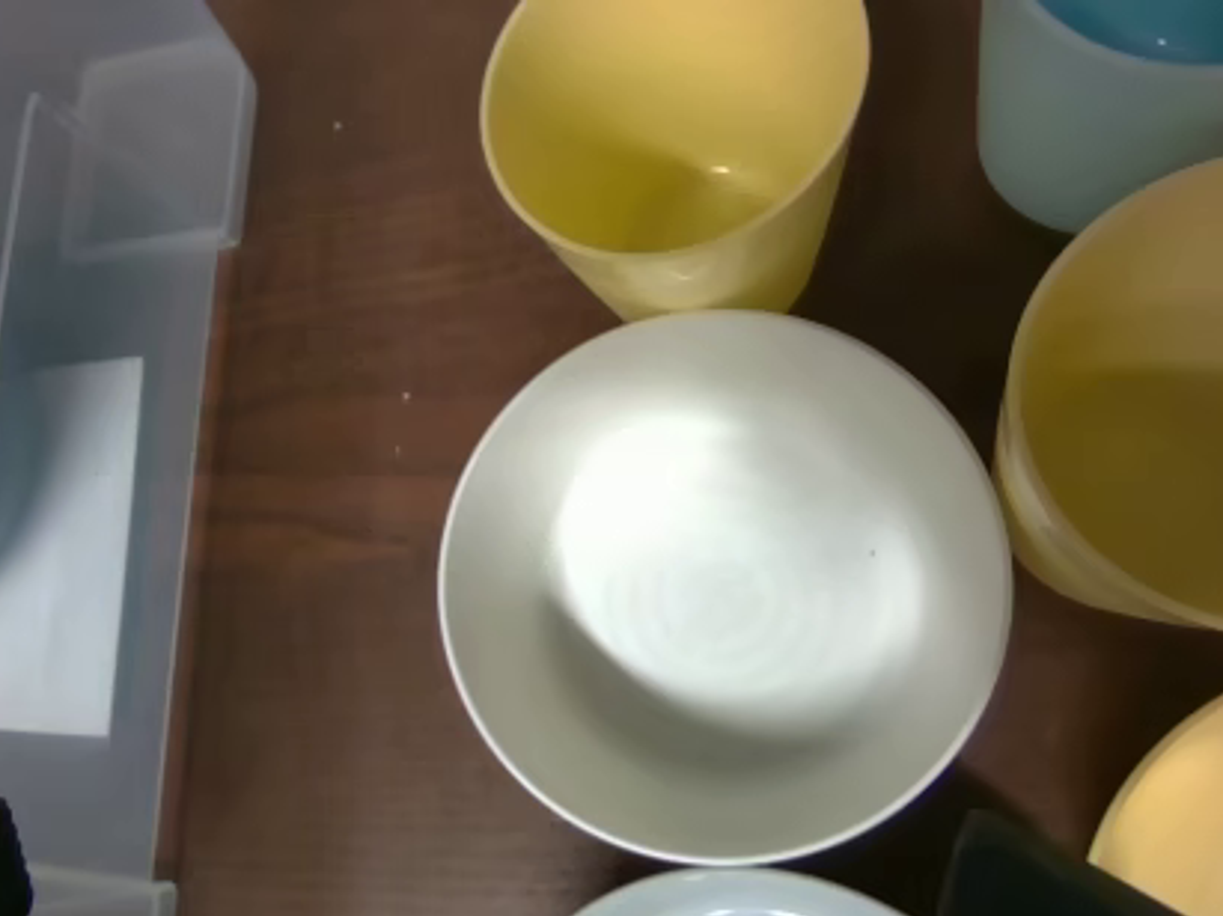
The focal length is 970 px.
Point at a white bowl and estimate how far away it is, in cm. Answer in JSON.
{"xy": [727, 548], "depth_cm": 24.8}
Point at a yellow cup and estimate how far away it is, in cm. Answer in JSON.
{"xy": [668, 105], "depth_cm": 24.1}
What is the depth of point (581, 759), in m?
0.229
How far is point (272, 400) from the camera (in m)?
0.305
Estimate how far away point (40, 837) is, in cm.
30.3
